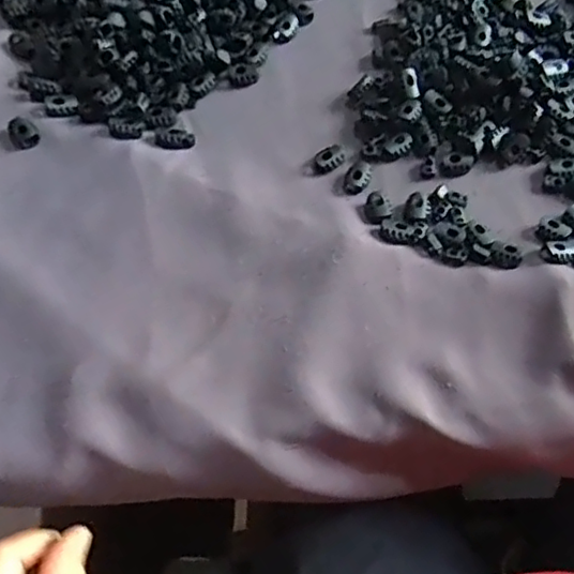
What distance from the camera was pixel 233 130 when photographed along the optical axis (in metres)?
0.49

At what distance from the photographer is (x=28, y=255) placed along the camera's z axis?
0.44 meters

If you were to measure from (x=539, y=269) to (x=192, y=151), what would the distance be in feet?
0.84

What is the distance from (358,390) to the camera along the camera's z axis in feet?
1.24

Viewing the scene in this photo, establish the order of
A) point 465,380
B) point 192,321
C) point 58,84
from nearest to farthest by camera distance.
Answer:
1. point 465,380
2. point 192,321
3. point 58,84

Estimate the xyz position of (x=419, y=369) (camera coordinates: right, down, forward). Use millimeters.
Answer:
(80, 50, 378)

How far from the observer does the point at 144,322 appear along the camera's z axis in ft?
1.37

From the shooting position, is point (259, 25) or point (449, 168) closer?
point (449, 168)

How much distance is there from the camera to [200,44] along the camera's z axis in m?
0.51

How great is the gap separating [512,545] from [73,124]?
0.47 meters

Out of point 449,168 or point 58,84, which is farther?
point 58,84

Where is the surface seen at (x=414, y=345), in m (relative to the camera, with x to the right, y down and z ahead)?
(0.079, 0.036, 0.385)

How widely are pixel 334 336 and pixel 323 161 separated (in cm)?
13.6

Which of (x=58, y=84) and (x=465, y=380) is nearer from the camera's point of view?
(x=465, y=380)

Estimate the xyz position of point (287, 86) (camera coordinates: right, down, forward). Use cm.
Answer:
(0.4, -15.2, 50.5)

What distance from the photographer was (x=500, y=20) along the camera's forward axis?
1.630 ft

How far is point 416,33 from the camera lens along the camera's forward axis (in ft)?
1.63

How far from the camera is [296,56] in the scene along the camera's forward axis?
1.700ft

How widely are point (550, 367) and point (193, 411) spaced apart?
0.21 m

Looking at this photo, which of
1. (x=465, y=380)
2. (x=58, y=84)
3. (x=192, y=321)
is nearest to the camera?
(x=465, y=380)

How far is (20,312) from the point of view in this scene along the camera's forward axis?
1.401 feet

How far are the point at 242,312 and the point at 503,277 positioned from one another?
16.7 centimetres

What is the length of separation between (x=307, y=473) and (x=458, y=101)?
281mm
